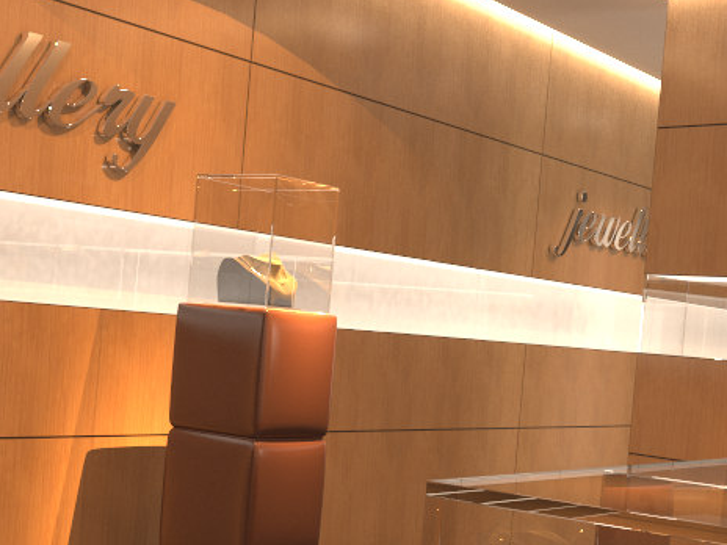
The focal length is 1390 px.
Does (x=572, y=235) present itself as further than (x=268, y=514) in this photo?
Yes

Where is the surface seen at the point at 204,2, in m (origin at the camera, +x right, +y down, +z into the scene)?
(-0.68, -1.15, 5.97)

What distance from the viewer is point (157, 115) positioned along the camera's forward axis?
5714mm

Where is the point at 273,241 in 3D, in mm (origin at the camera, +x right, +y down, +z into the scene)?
(-337, -113, 5191)

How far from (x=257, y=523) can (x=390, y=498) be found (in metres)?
2.29

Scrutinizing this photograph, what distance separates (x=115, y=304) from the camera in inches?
221

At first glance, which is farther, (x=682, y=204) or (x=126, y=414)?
(x=682, y=204)

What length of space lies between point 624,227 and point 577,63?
1.28m

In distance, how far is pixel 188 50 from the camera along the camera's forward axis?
232 inches

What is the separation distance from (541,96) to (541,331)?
1.43 meters

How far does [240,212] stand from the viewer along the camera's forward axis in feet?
17.3

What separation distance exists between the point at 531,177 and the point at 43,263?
153 inches

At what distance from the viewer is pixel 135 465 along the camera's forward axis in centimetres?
573

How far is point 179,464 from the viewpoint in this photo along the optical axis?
5.31m

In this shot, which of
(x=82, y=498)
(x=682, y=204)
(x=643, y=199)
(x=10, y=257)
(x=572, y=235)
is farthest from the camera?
(x=643, y=199)

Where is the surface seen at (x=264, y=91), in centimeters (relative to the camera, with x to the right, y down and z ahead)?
(-45, -81, 632)

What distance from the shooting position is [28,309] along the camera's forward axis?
523cm

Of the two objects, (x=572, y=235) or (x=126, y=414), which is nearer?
(x=126, y=414)

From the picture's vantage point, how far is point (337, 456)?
272 inches

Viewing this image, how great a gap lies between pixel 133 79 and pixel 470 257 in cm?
280

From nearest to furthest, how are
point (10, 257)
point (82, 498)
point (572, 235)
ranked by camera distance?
point (10, 257) → point (82, 498) → point (572, 235)

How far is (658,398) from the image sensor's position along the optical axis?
277 inches

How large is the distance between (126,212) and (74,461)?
1029mm
